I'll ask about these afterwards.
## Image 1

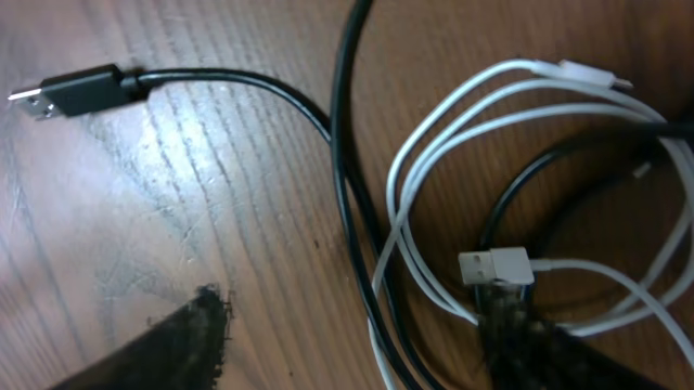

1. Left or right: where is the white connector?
Right.
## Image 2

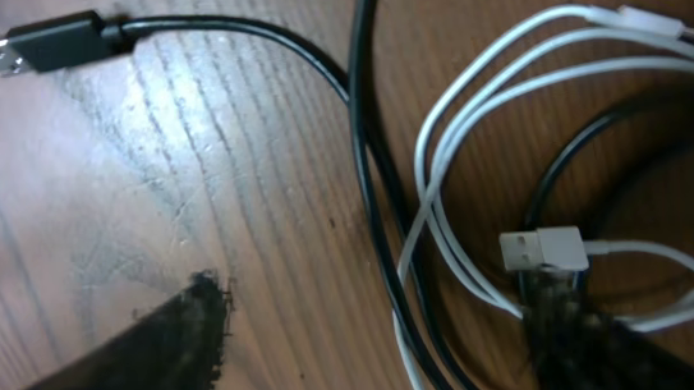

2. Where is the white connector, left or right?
Right.
